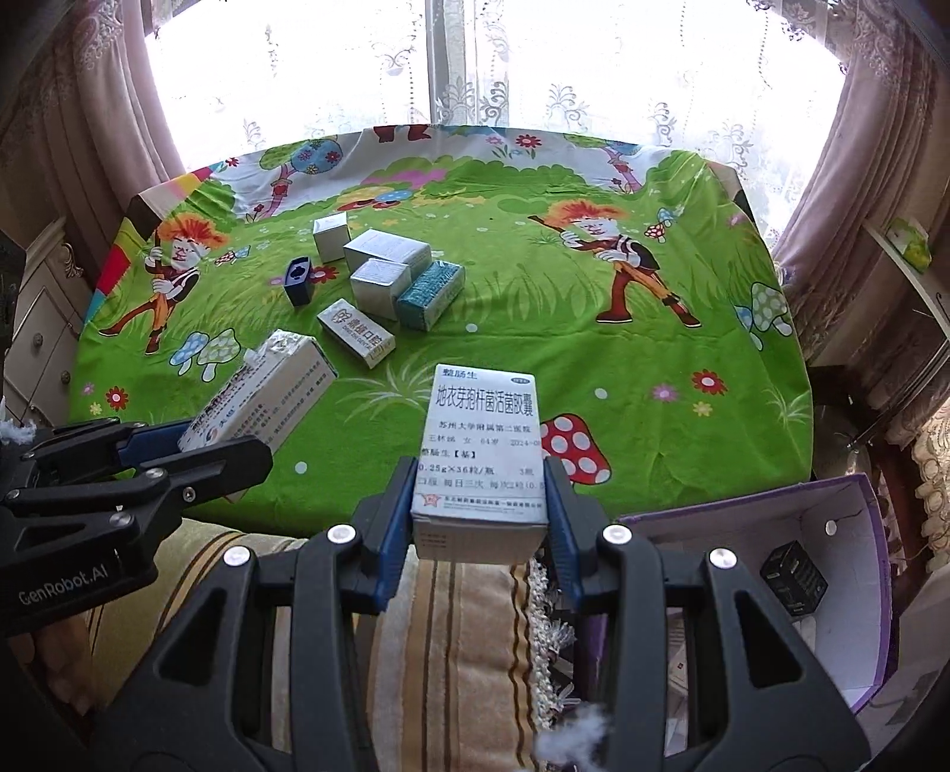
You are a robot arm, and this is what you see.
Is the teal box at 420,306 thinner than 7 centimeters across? Yep
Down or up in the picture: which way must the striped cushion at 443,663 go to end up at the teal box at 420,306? Up
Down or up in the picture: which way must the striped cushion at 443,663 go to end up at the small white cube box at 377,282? Up
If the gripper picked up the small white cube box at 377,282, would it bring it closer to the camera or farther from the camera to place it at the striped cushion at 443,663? Closer
